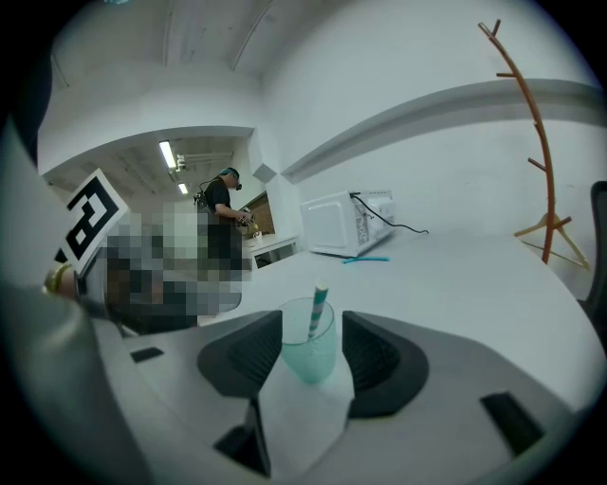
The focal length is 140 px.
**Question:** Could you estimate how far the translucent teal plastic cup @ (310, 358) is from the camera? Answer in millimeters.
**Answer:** approximately 120 mm

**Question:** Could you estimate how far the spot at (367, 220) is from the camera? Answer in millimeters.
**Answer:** approximately 533 mm

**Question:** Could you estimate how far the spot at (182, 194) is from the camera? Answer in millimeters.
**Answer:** approximately 3814 mm

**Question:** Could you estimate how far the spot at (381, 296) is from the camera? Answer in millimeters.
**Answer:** approximately 286 mm

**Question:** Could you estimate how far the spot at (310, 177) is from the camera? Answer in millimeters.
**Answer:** approximately 1396 mm

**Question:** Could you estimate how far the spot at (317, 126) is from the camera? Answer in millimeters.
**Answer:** approximately 971 mm

